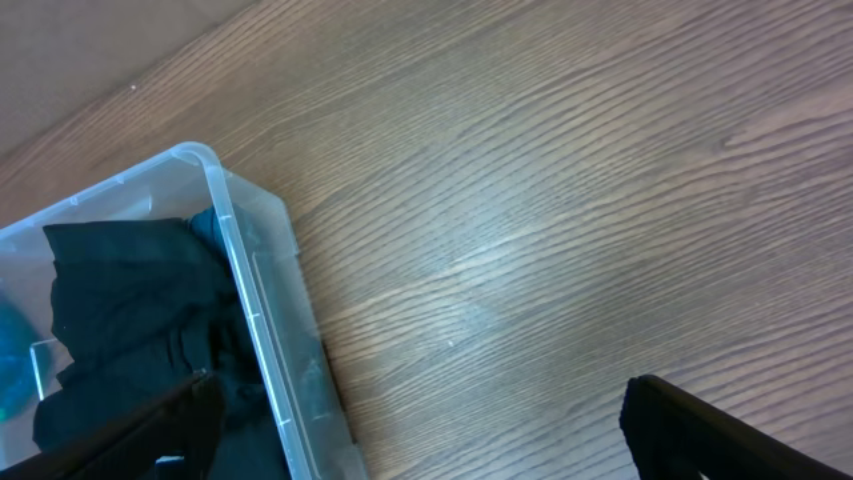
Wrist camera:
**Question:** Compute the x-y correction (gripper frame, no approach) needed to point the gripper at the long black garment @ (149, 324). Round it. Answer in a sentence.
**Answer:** To center the long black garment @ (149, 324) on the tool axis, the gripper moves 24 centimeters left and 15 centimeters down.

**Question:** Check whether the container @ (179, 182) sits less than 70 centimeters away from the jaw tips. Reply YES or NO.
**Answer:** YES

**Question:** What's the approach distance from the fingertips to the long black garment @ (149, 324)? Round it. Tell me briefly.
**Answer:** 24 centimeters along the approach axis.

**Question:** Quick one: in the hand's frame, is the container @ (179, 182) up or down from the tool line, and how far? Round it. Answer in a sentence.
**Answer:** The up/down move of the end effector in its own frame that lines it up with the container @ (179, 182) is 4 centimeters down.

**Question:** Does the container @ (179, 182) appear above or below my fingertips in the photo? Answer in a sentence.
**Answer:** In the photo, the container @ (179, 182) is above the fingertips.

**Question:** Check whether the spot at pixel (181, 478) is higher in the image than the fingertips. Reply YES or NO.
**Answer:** NO.

